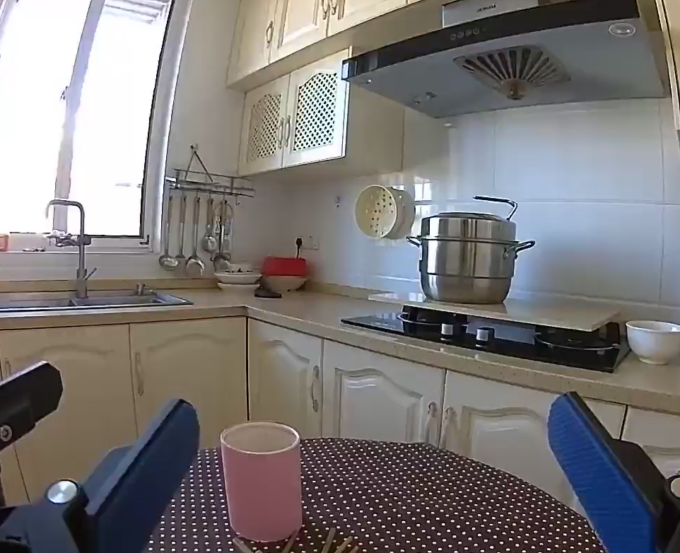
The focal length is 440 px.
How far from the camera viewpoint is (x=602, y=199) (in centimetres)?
115.7

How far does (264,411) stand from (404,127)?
124.5cm

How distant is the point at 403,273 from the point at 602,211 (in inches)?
32.83

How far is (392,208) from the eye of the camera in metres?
1.721

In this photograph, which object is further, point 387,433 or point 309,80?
point 309,80

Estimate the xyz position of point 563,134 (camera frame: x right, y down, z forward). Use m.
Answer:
(0.726, -0.470, 1.244)

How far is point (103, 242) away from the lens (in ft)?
5.578

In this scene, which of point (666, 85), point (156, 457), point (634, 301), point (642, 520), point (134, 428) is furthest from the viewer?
point (134, 428)

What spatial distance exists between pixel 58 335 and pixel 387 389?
93.6 cm

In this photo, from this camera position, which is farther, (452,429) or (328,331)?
(328,331)

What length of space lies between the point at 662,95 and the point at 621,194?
349mm

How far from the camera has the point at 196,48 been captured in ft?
6.008

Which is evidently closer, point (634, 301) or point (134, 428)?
point (634, 301)

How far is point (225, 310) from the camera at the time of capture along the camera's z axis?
1455 millimetres

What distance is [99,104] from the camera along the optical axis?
1.647m

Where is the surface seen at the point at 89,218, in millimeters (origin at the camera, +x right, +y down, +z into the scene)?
(-1110, -250, 1683)

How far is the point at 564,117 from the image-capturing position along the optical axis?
4.043 ft

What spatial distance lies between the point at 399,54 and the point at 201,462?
1101 mm

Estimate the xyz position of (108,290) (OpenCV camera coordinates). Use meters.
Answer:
(-0.962, 0.060, 1.625)

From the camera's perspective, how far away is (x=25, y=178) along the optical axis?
1.435 m

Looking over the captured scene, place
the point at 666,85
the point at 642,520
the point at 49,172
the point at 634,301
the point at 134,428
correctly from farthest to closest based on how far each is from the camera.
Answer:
the point at 49,172 → the point at 134,428 → the point at 634,301 → the point at 666,85 → the point at 642,520

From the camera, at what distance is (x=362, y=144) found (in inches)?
62.27

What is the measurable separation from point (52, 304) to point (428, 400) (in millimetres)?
1276
